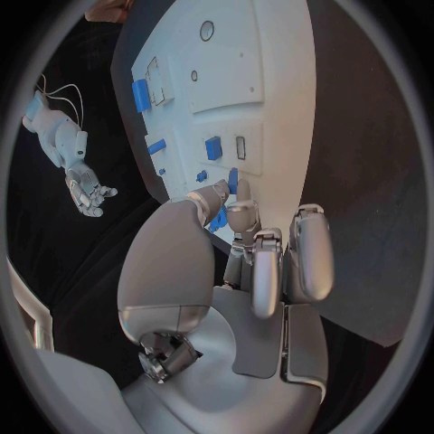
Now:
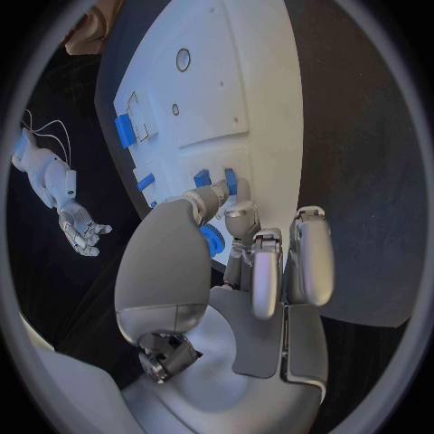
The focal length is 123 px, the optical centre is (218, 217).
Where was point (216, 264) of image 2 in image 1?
[218, 241]
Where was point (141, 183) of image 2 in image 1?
[151, 147]
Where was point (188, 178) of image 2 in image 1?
[199, 144]
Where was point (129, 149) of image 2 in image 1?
[143, 115]
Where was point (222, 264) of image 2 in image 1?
[225, 242]
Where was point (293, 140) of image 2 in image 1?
[304, 117]
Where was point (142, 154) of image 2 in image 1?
[155, 119]
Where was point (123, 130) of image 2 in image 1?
[139, 94]
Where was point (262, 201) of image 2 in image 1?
[270, 174]
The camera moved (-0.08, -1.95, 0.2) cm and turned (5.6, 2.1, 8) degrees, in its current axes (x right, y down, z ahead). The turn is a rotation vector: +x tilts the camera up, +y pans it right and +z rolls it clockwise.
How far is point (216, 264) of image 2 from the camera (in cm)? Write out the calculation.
Same point in image 1: (218, 241)
Lens distortion: too large to triangulate
Depth ≈ 32.5 cm
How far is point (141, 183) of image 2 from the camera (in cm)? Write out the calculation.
Same point in image 1: (151, 147)
Lens distortion: too large to triangulate
Depth ≈ 20.9 cm
